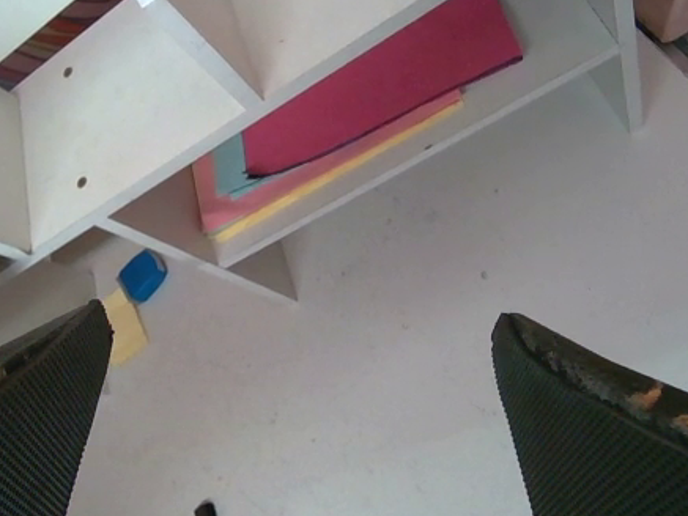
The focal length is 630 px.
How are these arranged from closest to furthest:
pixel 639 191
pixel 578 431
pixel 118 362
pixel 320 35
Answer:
pixel 578 431 → pixel 320 35 → pixel 639 191 → pixel 118 362

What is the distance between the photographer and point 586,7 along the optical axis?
1.316 ft

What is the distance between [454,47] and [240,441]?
38.2cm

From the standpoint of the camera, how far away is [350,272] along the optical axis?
0.566 m

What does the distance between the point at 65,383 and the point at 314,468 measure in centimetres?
44.0

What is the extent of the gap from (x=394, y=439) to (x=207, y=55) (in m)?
0.341

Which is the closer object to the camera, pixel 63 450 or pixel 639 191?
pixel 63 450

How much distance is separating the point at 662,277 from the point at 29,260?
432 mm

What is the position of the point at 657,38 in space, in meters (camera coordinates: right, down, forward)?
(0.249, -0.175, 0.507)

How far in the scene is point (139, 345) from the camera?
65.1 cm

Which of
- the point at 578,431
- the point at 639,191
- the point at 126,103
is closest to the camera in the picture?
the point at 578,431

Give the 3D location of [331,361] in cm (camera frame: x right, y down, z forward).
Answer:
(-1.2, 9.0, 55.0)

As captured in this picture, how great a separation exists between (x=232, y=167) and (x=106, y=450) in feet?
1.153

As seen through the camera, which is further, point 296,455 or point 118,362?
point 118,362

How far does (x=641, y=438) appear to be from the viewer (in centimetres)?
8.8

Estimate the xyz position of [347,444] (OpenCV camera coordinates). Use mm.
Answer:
(2, 155, 522)

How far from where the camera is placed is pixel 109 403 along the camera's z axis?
650mm

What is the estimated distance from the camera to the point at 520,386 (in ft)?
0.444

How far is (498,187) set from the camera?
52.5cm

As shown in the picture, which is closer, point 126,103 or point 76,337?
point 76,337

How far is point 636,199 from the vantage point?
18.70 inches

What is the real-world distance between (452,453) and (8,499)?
1.392ft

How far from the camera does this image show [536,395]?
0.126m
